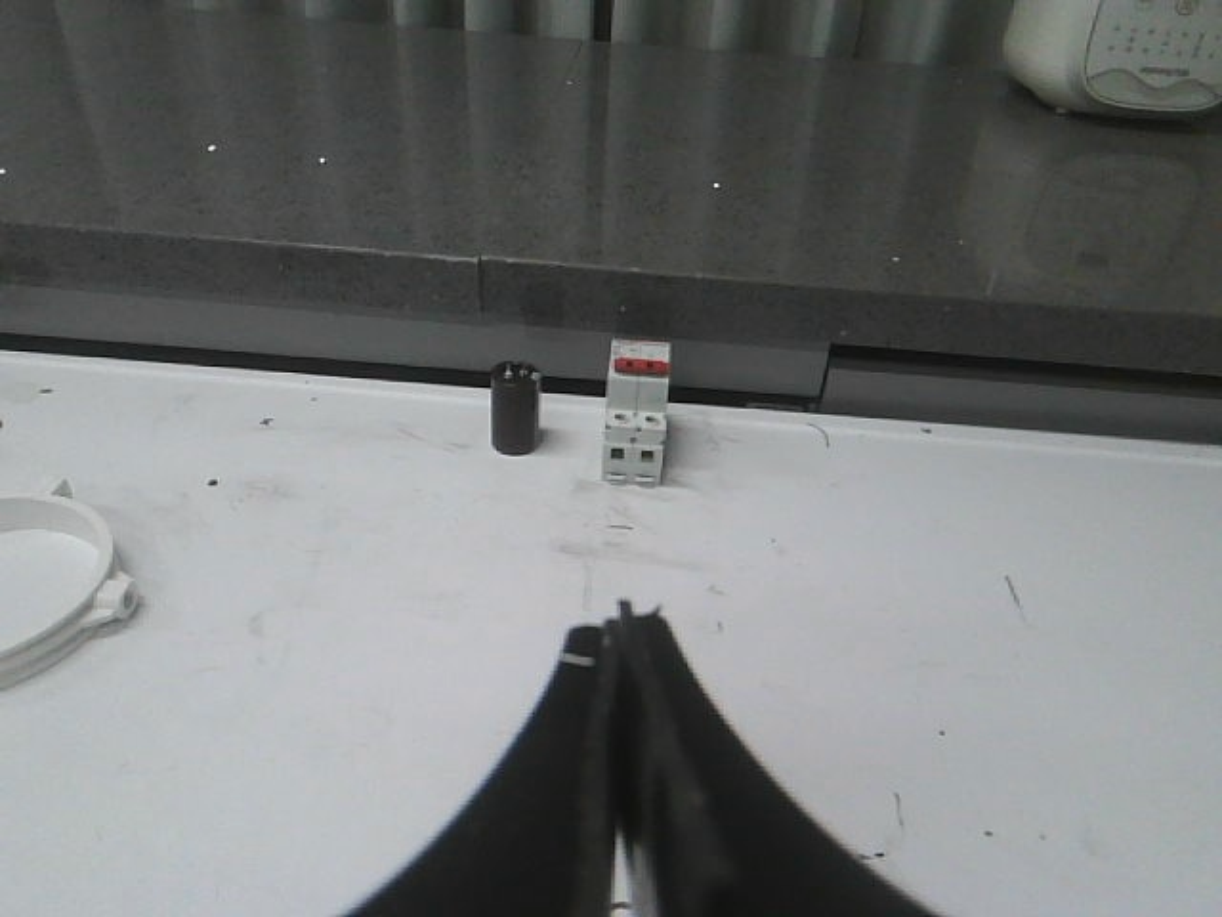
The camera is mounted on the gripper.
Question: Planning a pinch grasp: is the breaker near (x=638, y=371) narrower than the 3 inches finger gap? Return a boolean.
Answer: true

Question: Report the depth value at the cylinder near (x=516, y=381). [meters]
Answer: Approximately 0.549 meters.

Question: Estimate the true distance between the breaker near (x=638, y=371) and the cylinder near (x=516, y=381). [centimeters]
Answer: Roughly 7.4 centimeters in a straight line.

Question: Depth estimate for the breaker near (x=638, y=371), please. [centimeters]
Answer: The camera is 52.8 centimeters from the breaker near (x=638, y=371).

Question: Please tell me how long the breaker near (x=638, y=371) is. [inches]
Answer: I'd put the breaker near (x=638, y=371) at 3.3 inches.

